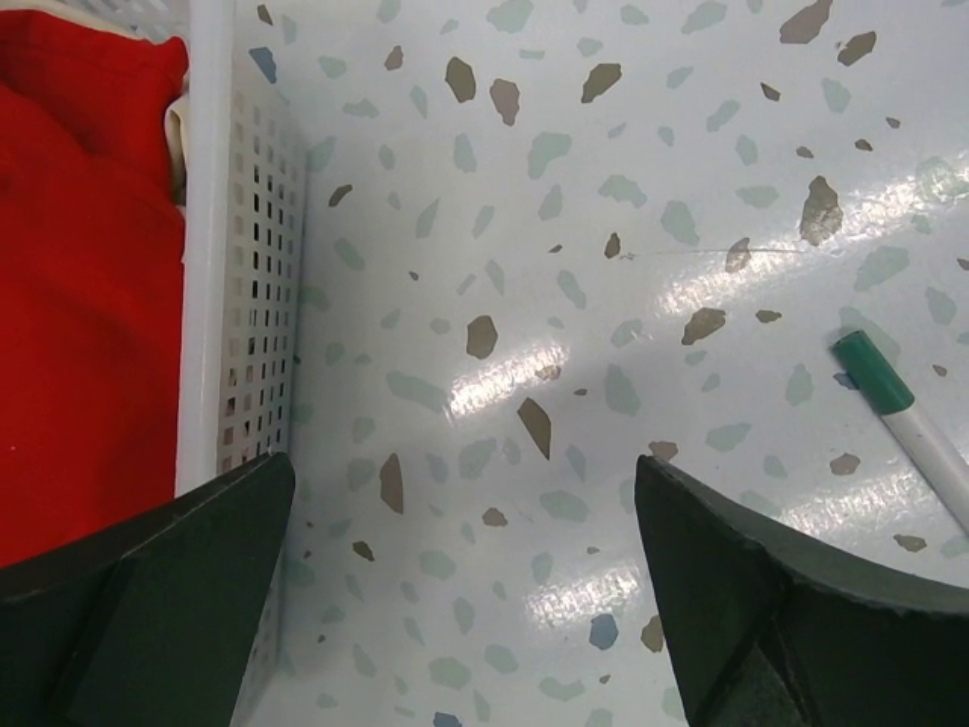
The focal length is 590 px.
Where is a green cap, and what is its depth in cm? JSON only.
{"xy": [886, 393], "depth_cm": 20.8}
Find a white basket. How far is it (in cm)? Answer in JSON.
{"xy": [247, 158], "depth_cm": 20.6}
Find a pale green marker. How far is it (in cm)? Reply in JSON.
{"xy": [936, 458], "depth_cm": 20.8}
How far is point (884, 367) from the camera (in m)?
0.209
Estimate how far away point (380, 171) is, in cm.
26.9
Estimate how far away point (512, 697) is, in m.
0.261
